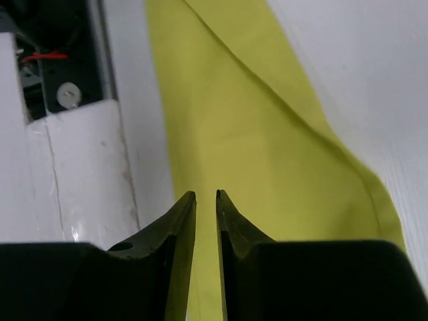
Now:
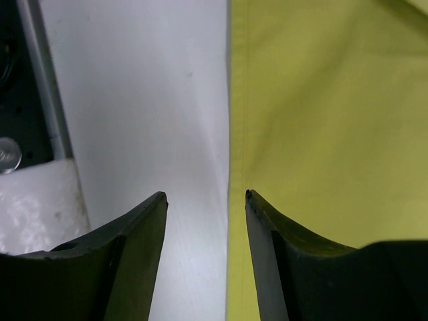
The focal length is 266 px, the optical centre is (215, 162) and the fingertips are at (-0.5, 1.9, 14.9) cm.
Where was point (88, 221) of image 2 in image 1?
[126, 148]
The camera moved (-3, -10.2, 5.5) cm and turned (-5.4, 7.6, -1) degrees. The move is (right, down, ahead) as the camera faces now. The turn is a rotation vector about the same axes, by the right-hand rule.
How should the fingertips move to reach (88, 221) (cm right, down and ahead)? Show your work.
Match in image 1: (126, 148)
Lens distortion: small
Corrected for the turn = (126, 148) rotated by (5.4, -7.6, 1) degrees = (84, 119)
Parallax in y = 119 - 221 = -102 px
Pixels from centre = 119 - 162 = -43 px
Depth = (focal length * move down - pixels from centre * move ahead) / parallax = (266 * (-10.2) - (-43) * 5.5) / (-102) = (-2713.2 - (-236.5)) / (-102) = -2476.7 / (-102) = 24.3 cm
Right of the camera ≈ -11.7 cm
Down from the camera ≈ 5.4 cm
Offset = (right, down, depth) - fingertips = (-11.7, 5.4, 24.3) - (-0.5, 1.9, 14.9) = (-11.2, 3.5, 9.4) cm
Between the fingers? no
